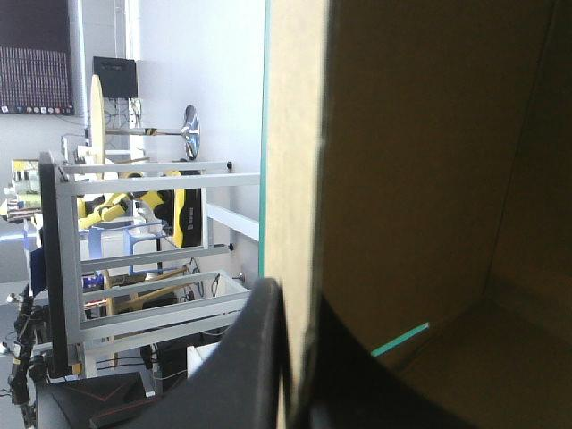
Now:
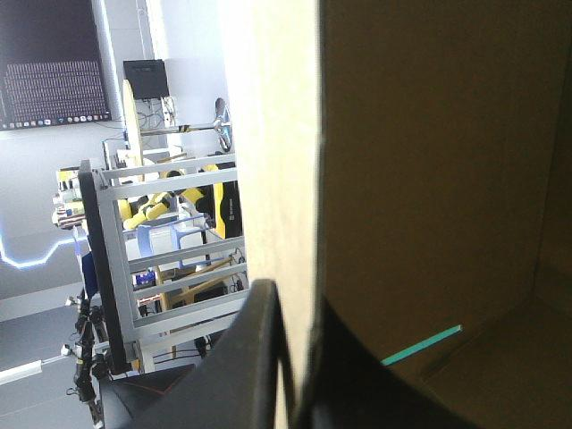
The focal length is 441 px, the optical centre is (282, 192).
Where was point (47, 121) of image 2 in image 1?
[5, 109]
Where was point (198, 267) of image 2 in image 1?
[149, 276]
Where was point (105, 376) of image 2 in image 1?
[42, 379]
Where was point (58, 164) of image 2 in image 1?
[11, 155]
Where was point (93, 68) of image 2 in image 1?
[60, 59]
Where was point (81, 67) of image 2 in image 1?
[48, 57]
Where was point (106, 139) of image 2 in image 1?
[66, 134]
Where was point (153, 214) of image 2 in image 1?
[109, 215]
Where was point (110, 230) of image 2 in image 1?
[66, 225]
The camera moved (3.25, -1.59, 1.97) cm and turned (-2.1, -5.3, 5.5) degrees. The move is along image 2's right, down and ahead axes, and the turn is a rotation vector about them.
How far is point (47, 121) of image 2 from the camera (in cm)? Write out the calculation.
In image 1: (5, 109)
Lens distortion: small
Corrected for the turn = (5, 109) rotated by (2.1, 5.3, -5.5) degrees = (50, 121)
Shift in x = 50 - 47 = 3 px, too small to triangulate
Depth by eye: about 550.2 cm
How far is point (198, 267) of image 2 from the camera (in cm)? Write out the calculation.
In image 1: (149, 276)
Lens distortion: small
Corrected for the turn = (149, 276) rotated by (2.1, 5.3, -5.5) degrees = (201, 268)
Shift in x = 201 - 198 = 3 px, too small to triangulate
Depth by eye: about 384.0 cm
